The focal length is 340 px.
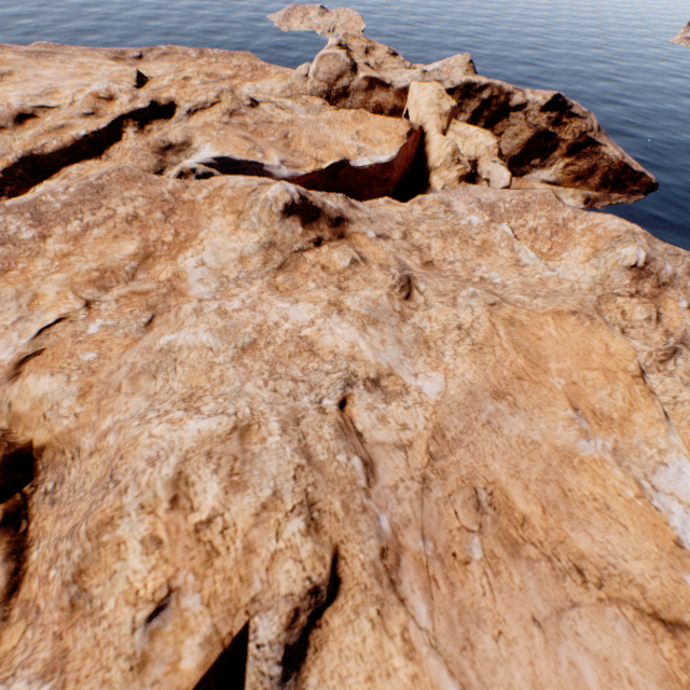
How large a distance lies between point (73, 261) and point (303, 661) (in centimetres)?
2035

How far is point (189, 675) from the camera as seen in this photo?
8125mm

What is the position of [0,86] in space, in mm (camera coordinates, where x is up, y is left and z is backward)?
(24020, 32044, -32094)

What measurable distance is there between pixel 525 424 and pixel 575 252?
896 inches

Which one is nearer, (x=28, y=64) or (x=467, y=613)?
(x=467, y=613)

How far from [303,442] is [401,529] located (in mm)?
4127

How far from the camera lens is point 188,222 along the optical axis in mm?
21281

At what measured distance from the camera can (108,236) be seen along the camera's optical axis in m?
19.4

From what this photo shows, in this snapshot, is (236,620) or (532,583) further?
(532,583)

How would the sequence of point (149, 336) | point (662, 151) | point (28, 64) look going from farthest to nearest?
point (662, 151) > point (28, 64) > point (149, 336)

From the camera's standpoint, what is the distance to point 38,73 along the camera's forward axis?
34969 millimetres

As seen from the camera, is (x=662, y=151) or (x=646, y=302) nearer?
(x=646, y=302)

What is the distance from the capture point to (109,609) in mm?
8688

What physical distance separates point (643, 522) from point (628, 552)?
1.45 meters

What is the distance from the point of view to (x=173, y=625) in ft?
27.7

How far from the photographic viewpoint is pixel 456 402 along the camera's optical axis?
14219 mm

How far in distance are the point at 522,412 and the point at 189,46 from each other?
106m

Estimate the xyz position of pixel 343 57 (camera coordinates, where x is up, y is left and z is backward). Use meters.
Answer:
(39.01, 0.22, -46.84)

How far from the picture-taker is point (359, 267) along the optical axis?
2062cm

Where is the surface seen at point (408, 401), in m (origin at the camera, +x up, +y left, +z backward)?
(-2.31, -2.57, -14.05)

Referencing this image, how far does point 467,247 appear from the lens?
2341 centimetres

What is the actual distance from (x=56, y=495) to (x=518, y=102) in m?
62.5

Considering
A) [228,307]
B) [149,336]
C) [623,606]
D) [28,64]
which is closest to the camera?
[623,606]
